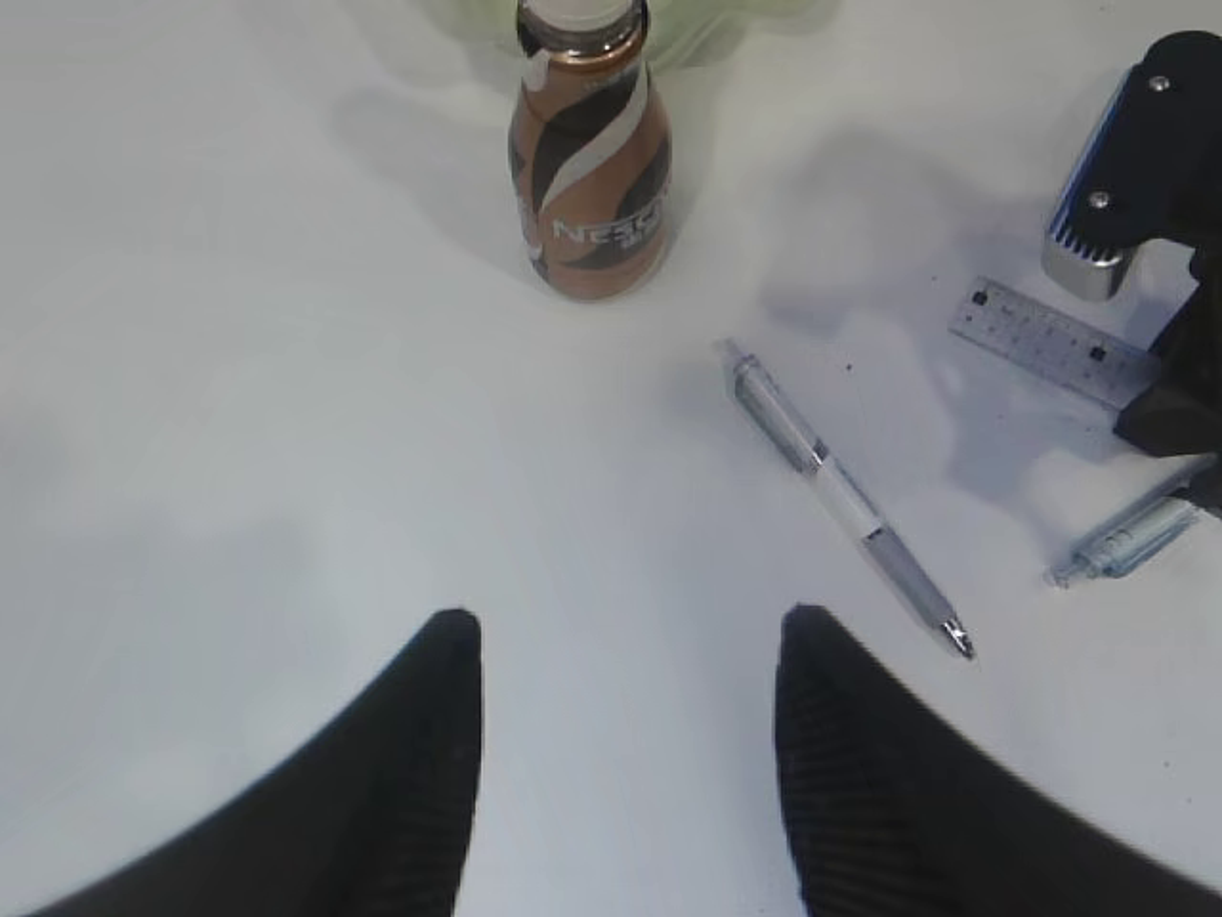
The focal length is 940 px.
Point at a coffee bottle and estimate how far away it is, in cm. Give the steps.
Location: (590, 163)
Opposite edges: (508, 150), (671, 150)
Apparent size = 671 - 508 = 163 px
True size ≈ 5.4 cm
Distance from the camera = focal length · true size / apparent size = 940 · 5.4 / 163 = 31.1 cm
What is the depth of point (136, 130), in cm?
41.4
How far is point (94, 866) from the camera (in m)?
0.328
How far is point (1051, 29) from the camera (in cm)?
42.7
